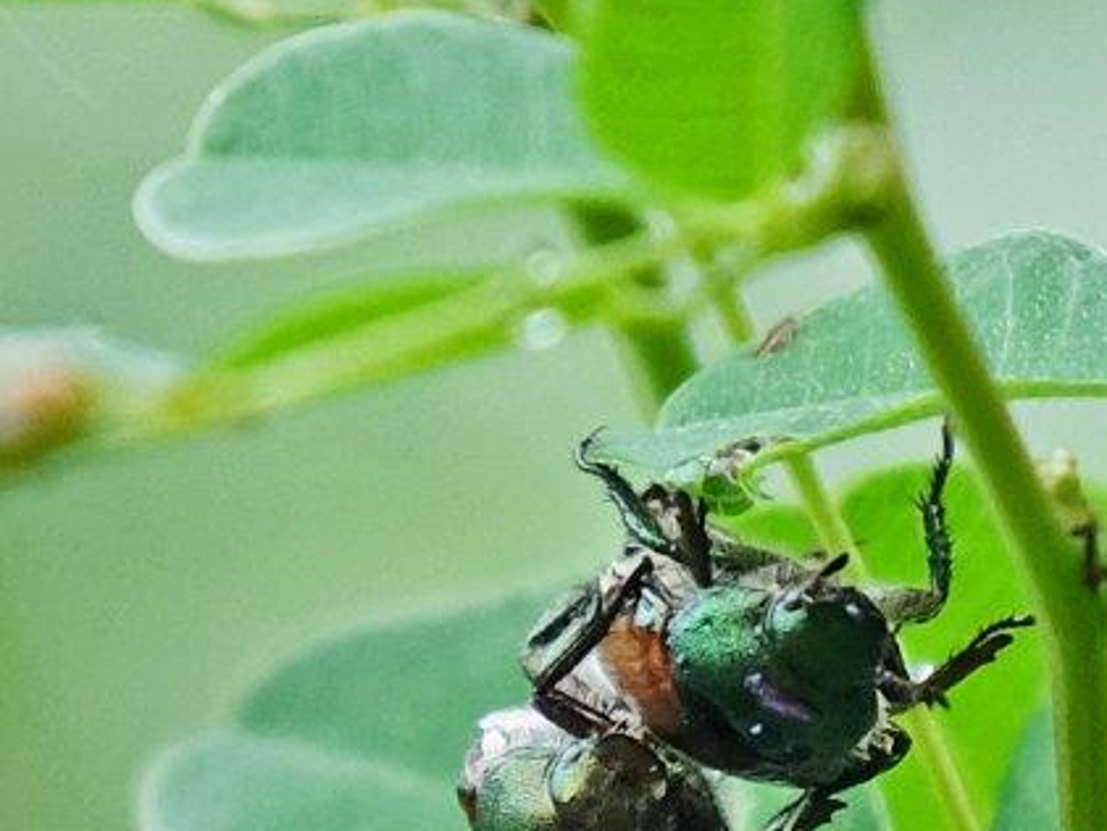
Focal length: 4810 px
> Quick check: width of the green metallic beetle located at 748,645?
0.2 in
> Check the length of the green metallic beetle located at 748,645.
0.4 in
